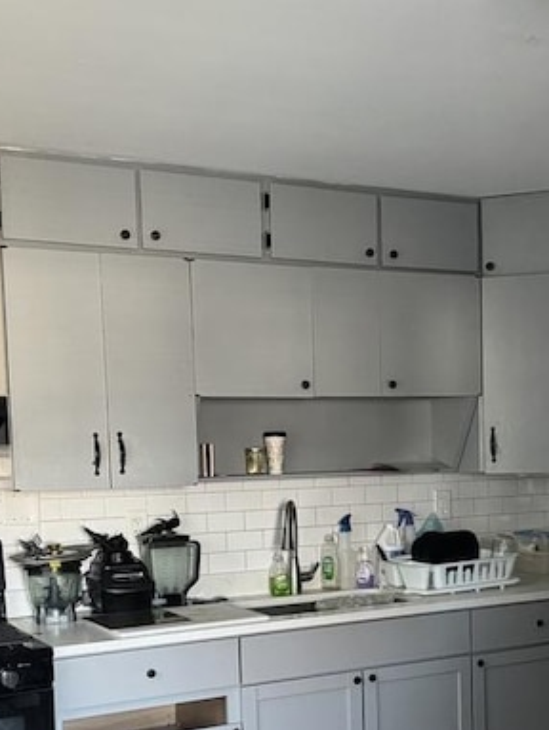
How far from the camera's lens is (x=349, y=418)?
471 cm

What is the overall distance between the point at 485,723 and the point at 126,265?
2.07 metres

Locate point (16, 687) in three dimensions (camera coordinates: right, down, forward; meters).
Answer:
(-0.74, 0.92, 3.20)

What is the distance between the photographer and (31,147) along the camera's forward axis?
384 cm

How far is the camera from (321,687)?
147 inches

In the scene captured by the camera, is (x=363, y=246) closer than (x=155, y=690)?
No

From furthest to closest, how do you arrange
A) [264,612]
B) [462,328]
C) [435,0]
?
[462,328]
[264,612]
[435,0]

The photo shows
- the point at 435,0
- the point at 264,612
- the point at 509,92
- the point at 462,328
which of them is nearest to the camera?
the point at 435,0

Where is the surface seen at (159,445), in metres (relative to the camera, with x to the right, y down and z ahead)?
(-0.40, 0.28, 4.00)

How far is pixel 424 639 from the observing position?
391 centimetres

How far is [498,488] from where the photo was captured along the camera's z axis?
4.96m

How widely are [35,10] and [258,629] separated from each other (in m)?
1.93

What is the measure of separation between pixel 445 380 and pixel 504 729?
1.41 m

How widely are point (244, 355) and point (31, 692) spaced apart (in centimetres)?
149

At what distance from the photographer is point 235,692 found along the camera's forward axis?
358 centimetres

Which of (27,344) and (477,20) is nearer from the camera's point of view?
(477,20)

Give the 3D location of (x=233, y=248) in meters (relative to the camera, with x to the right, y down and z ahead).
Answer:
(-0.14, -0.40, 4.18)

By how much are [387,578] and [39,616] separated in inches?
56.6

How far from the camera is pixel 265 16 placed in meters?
2.76

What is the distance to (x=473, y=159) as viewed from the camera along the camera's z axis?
405 centimetres

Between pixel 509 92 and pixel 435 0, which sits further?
pixel 509 92

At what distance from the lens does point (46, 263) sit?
3861 millimetres

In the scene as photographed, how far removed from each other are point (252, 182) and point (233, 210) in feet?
0.44
